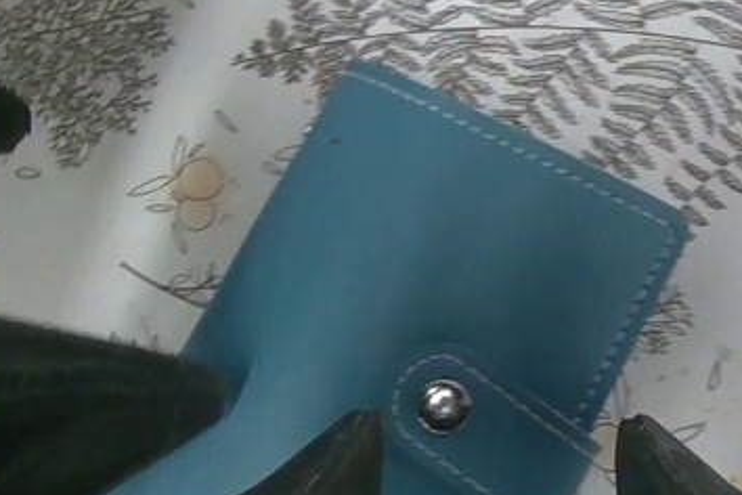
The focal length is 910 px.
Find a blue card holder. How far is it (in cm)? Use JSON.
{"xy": [451, 263], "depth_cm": 16.6}
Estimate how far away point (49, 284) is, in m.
0.199
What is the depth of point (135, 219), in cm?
19.9
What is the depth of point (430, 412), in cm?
16.2
